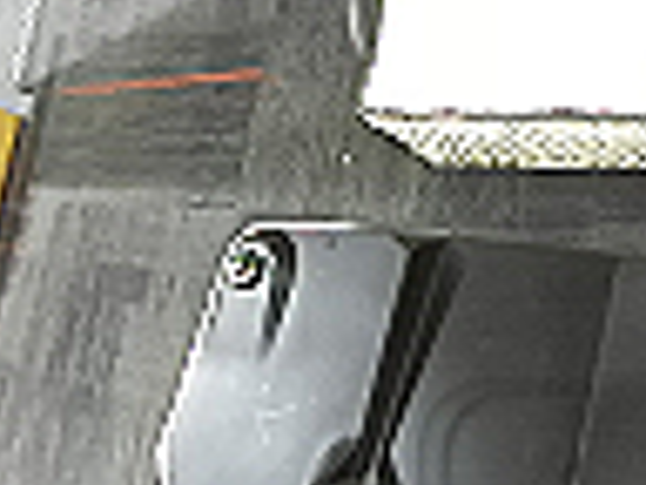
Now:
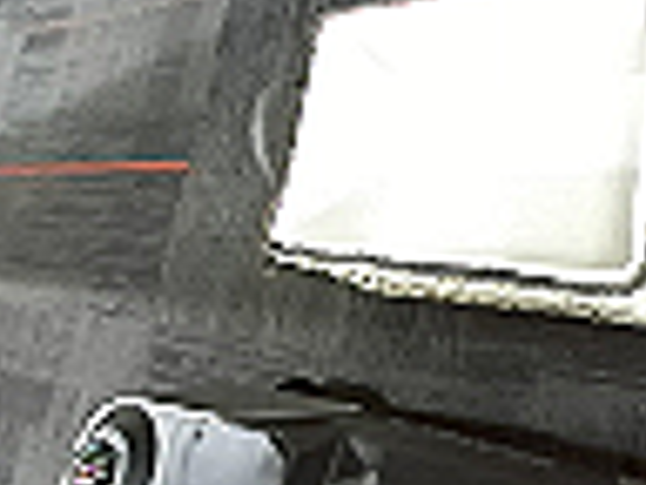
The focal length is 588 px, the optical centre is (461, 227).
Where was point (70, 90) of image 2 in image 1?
[143, 13]
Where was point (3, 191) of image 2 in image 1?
[85, 109]
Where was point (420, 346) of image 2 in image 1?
[486, 207]
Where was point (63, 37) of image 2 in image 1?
out of view
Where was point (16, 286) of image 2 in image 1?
[107, 189]
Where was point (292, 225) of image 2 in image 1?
[382, 94]
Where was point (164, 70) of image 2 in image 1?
out of view
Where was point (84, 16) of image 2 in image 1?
out of view
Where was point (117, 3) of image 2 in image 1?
out of view
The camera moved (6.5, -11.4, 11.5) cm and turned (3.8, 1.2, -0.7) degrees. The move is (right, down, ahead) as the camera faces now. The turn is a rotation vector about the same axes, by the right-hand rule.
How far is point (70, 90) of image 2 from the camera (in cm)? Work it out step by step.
In image 1: (143, 13)
Lens distortion: small
Without the rotation = (143, 13) rotated by (-3.8, -1.2, 0.7) degrees = (136, 50)
Shift in x = 136 - 70 = 66 px
Pixels from centre = 136 - 461 = -325 px
Depth = (focal length × move right - pixels from centre × move ahead) / shift = (588 × 6.5 - (-325) × 11.5) / 66 = (3822 - (-3737.5)) / 66 = 7559.5 / 66 = 114.5 cm
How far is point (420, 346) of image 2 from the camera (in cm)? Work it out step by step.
In image 1: (486, 207)
Lens distortion: small
Without the rotation = (486, 207) rotated by (-3.8, -1.2, 0.7) degrees = (474, 246)
Shift in y = 246 - 346 = -100 px
Pixels from centre = 246 - 227 = 19 px
Depth = (focal length × move down - pixels from centre × move ahead) / shift = (588 × (-11.4) - 19 × 11.5) / (-100) = (-6703.2 - 218.5) / (-100) = -6921.7 / (-100) = 69.2 cm
